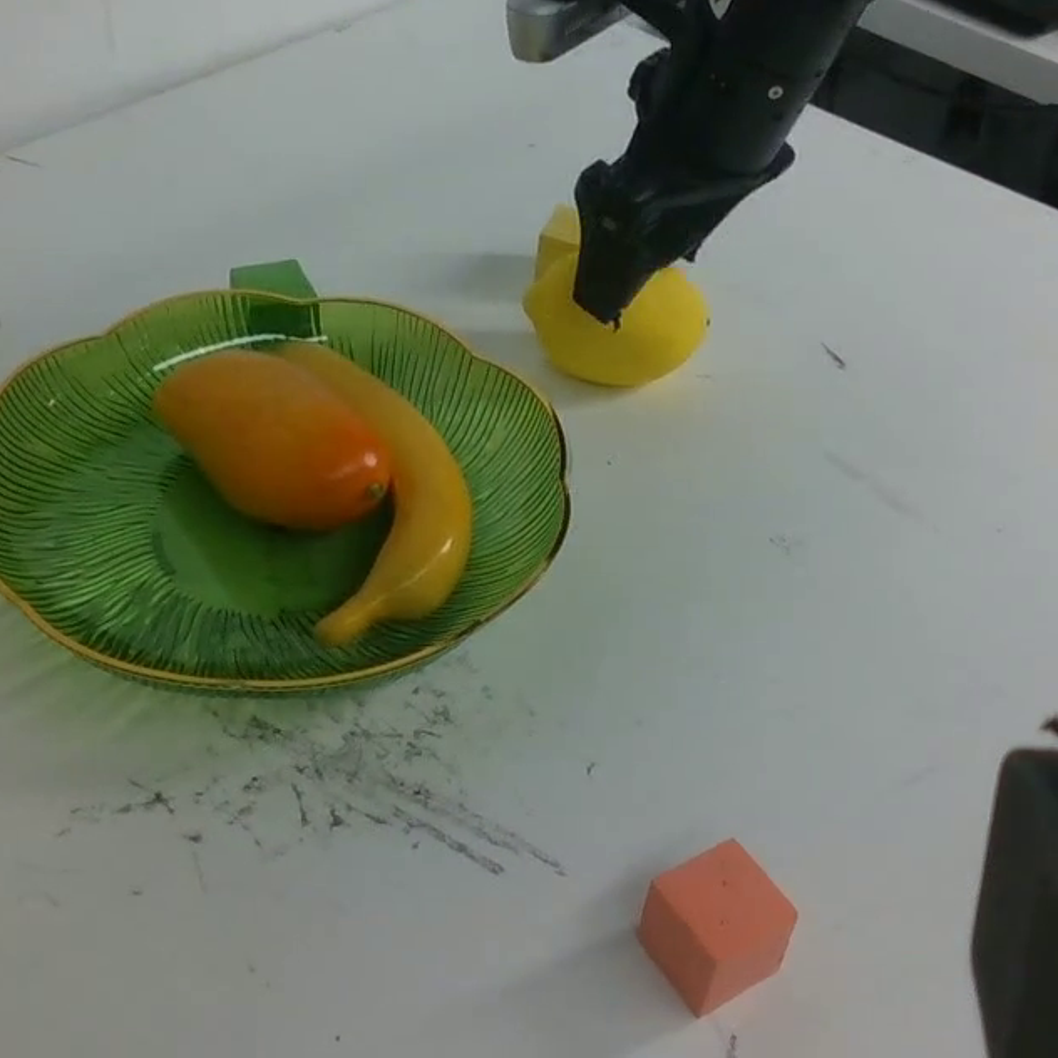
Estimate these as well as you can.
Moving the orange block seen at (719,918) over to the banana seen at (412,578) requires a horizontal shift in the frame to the left.
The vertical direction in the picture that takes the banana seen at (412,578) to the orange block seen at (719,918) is down.
